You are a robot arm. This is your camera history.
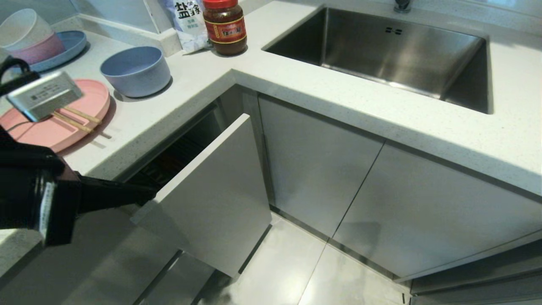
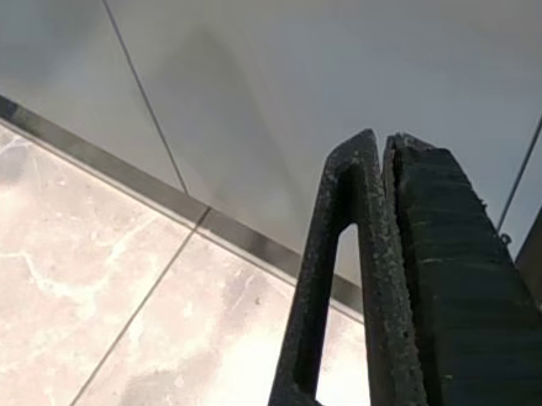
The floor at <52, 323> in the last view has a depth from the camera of 36 in.
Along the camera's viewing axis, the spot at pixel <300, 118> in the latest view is 22 in out.
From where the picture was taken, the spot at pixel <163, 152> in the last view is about 31 in away.
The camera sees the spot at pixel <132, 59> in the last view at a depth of 25 in.
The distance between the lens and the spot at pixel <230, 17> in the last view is 20 in.
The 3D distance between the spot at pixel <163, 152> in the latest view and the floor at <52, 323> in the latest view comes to 11 in.
